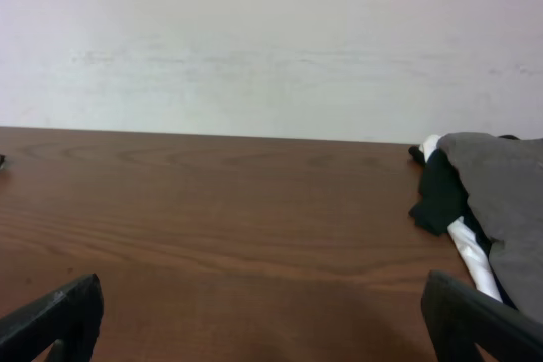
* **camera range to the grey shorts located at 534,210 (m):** 0.33
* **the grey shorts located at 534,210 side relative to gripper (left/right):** right
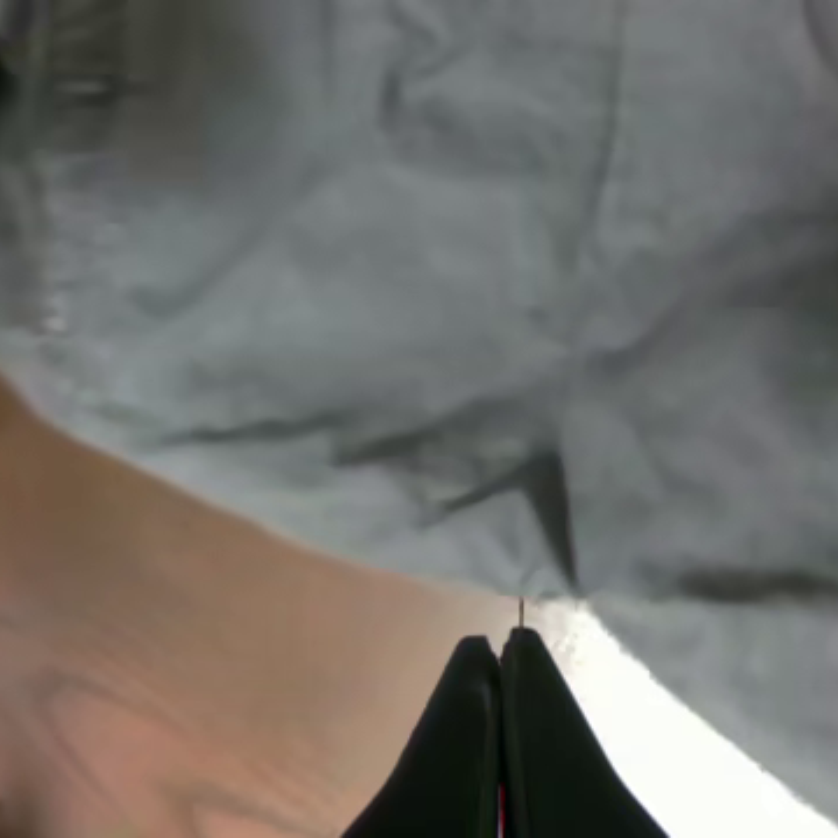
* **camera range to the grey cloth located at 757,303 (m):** 0.16
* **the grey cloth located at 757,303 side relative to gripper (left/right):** right
